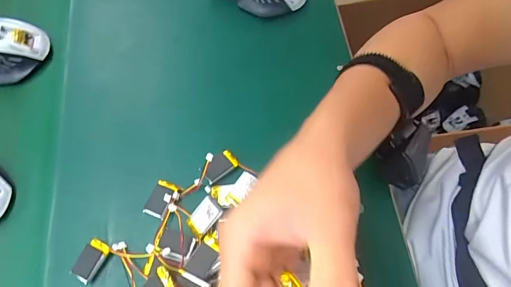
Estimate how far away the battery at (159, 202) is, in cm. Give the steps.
Edge pixels: (172, 183), (153, 216)
True size ≈ 3.3 cm
Apparent size = √((172 − 153)² + (216 − 183)²) = 38 px
Focal length ≈ 370 px
Depth = focal length × true size / apparent size = 370 × 3.3 / 38 = 32.1 cm
